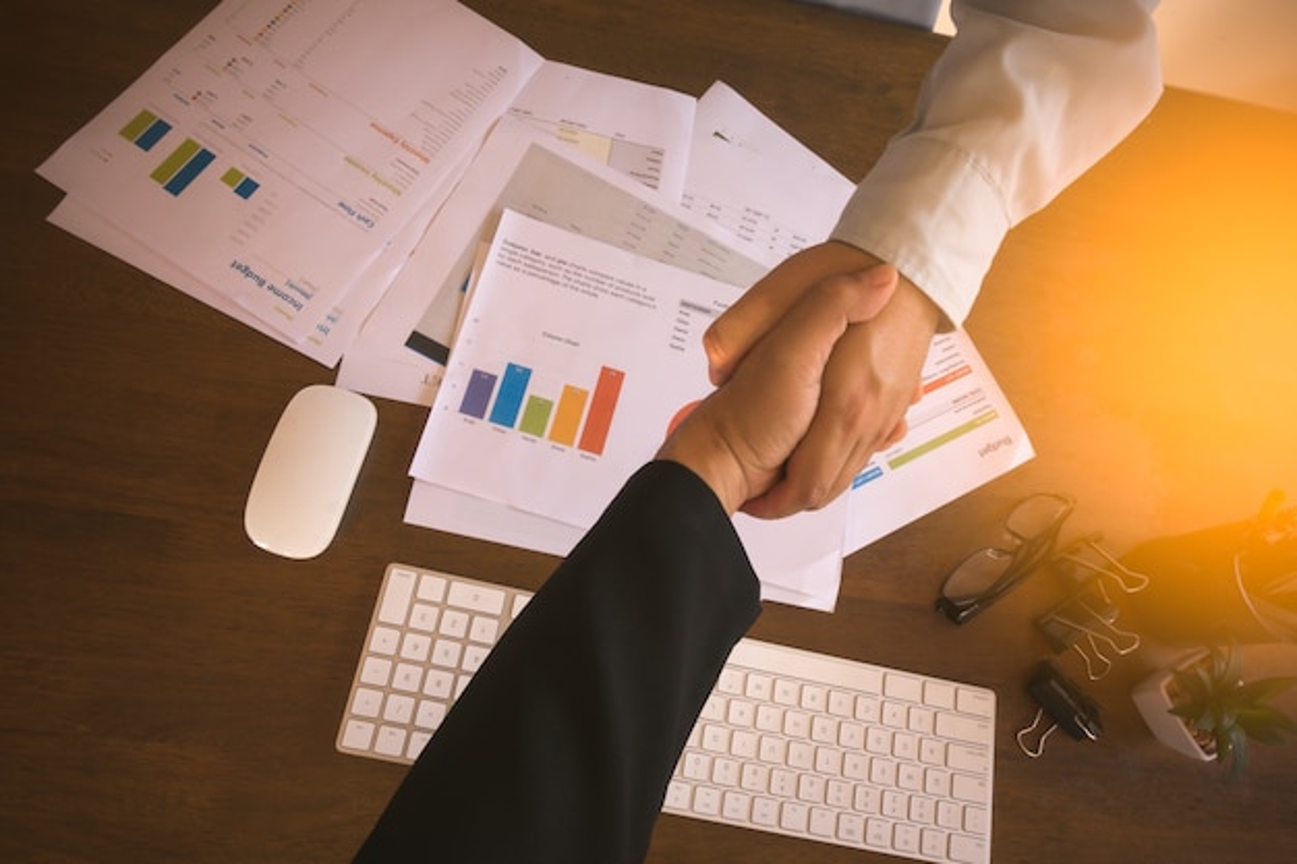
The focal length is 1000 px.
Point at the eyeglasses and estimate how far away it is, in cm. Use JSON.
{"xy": [1005, 562], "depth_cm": 67.0}
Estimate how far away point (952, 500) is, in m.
0.698
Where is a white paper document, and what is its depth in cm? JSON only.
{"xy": [591, 394], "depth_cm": 67.1}
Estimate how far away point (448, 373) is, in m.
0.663
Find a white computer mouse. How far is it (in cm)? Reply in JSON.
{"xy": [309, 471], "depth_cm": 63.1}
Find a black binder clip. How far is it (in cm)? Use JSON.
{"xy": [1059, 711], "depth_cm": 64.9}
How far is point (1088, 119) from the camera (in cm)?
63.2
